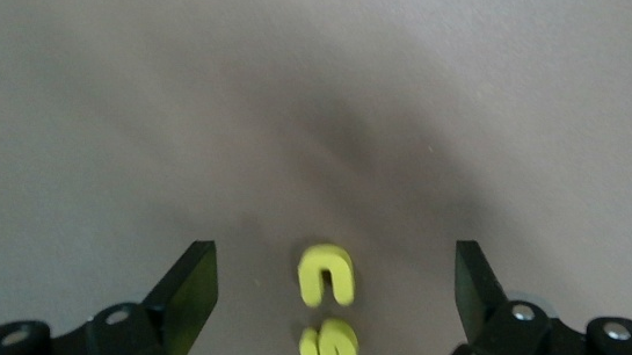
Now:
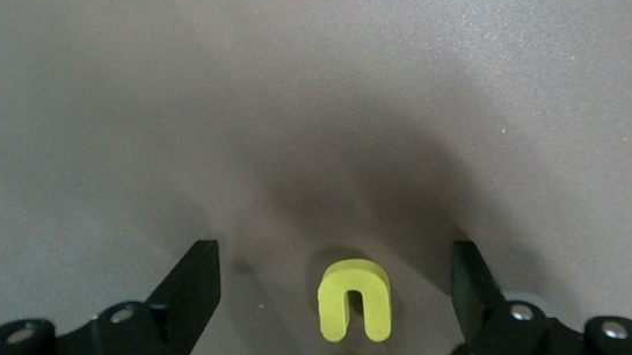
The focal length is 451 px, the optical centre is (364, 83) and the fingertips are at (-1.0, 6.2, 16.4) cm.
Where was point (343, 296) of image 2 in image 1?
[318, 274]
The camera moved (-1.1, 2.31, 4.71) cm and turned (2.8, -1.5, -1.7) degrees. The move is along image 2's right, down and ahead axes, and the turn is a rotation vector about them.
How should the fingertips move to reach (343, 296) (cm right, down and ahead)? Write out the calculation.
Match in image 1: (318, 274)
Lens distortion: small
Corrected for the turn = (318, 274) rotated by (-2.8, 1.5, 1.7) degrees = (323, 299)
Parallax in x = 323 − 343 = -20 px
Pixels from centre = 323 − 364 = -41 px
Depth = (focal length × move right − pixels from centre × move ahead) / parallax = (451 × (-1.1) − (-41) × 4.71) / (-20) = (-496.1 − (-193.11)) / (-20) = -302.99 / (-20) = 15.1 cm
Right of the camera = (x − centre x) × depth / focal length = (343 − 364) × 15.1 / 451 = -0.7 cm
Down from the camera = (y − centre y) × depth / focal length = (296 − 83) × 15.1 / 451 = 7.1 cm
Offset = (right, down, depth) − fingertips = (-0.7, 7.1, 15.1) − (-1.0, 6.2, 16.4) = (0.3, 0.9, -1.3) cm
If I closed now, would that point be between the fingertips? yes
